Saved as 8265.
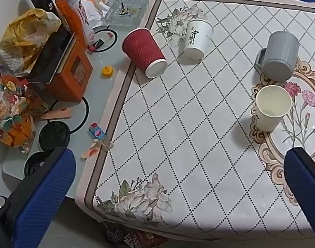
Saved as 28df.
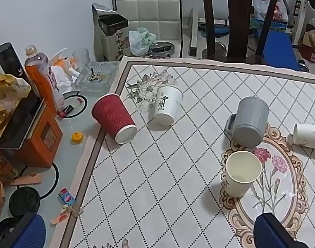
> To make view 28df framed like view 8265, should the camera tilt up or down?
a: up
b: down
b: down
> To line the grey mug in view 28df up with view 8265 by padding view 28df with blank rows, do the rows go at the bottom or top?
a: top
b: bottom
b: bottom
